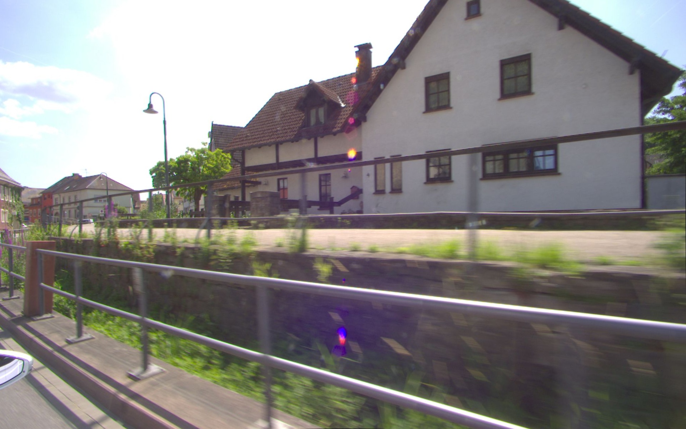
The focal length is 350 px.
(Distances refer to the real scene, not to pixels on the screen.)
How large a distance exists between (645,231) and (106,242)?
10360 millimetres

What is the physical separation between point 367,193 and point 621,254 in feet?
37.8

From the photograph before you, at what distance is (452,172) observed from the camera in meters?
12.7

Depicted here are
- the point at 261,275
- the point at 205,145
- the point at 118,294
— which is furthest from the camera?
the point at 205,145

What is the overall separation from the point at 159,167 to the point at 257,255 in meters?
24.3

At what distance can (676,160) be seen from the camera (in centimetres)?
2554

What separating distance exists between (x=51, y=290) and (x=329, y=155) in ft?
40.4

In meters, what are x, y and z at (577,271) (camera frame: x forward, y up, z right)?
(2.51, -0.34, 1.67)

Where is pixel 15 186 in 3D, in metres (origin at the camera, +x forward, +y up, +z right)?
(55.45, 5.20, -51.86)

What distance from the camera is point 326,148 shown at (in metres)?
16.1

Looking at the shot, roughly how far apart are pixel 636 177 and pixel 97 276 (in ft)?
46.6

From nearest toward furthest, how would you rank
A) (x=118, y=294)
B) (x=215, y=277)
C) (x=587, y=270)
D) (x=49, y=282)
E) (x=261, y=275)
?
(x=587, y=270) < (x=261, y=275) < (x=215, y=277) < (x=49, y=282) < (x=118, y=294)

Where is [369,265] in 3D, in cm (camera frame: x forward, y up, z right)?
(344, -42, 26)

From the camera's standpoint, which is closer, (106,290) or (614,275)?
(614,275)

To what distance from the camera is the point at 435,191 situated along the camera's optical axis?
13111mm

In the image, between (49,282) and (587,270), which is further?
(49,282)

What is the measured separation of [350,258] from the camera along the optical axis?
363 cm

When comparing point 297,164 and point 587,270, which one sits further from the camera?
point 297,164

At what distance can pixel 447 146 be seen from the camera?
12877 millimetres

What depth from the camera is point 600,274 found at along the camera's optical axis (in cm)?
244

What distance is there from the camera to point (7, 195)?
52.1 m

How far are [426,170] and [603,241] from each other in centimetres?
913

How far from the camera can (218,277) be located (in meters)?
4.84
